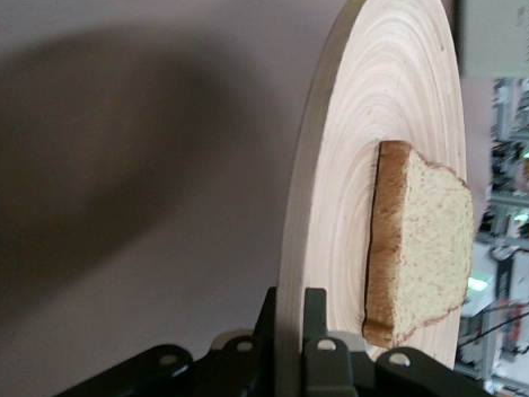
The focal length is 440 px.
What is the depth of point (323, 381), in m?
0.102
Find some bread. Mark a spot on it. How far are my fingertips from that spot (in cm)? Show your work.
Where the fingertips would meet: pixel (295, 330), depth ≈ 16.4 cm
Bread: pixel (423, 227), depth ≈ 24.6 cm
Ahead = object depth - fingertip depth = 24.6 - 16.4 = 8.2 cm
Right of the fingertips ≈ 6.7 cm
Down from the fingertips ≈ -2.7 cm
Distance = sqrt(ahead^2 + right^2 + down^2) = sqrt(8.2^2 + 6.7^2 + (-2.7)^2) = 10.9 cm
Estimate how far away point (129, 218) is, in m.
0.231
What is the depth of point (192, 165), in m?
0.268
